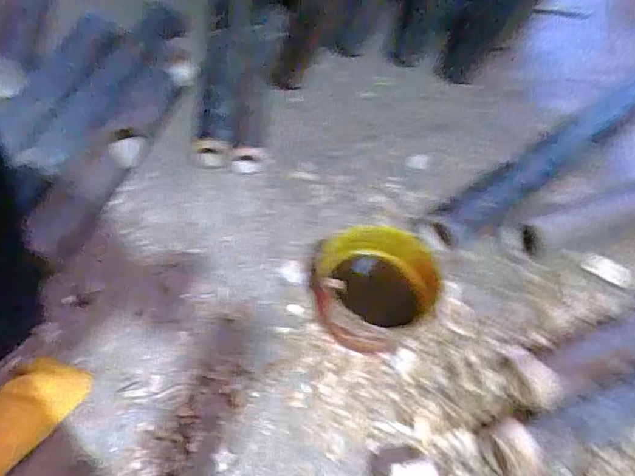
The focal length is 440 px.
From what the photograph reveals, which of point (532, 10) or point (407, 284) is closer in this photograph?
point (407, 284)

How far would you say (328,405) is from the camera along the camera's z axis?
0.559 metres

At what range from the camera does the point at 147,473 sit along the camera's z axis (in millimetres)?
495

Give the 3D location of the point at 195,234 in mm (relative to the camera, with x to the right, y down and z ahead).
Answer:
(-191, -5, 674)

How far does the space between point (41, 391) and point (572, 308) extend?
71.4cm

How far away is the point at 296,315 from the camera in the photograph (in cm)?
61.8

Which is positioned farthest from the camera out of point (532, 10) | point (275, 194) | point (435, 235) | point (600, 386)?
point (532, 10)

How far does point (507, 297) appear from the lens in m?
0.667

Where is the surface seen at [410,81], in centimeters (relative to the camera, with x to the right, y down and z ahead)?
(17.6, -30.1, 86.1)

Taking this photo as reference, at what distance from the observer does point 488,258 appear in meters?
0.675

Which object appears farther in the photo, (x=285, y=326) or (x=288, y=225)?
(x=288, y=225)

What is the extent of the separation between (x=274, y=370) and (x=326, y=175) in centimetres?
34.0

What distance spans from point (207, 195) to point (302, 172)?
0.167m

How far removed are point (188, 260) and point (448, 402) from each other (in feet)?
1.333

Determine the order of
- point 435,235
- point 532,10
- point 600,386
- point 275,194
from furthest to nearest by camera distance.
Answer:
1. point 532,10
2. point 275,194
3. point 435,235
4. point 600,386

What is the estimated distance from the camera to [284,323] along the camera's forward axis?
610 millimetres

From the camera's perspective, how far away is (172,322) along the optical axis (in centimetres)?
59.4

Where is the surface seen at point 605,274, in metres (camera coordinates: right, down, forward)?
(0.416, 0.052, 0.675)

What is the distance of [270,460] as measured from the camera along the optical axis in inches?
20.37

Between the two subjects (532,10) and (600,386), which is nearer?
(600,386)

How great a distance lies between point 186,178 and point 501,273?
0.517m

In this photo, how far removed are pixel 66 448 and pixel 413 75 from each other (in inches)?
32.39

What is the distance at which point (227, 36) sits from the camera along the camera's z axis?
2.549 ft
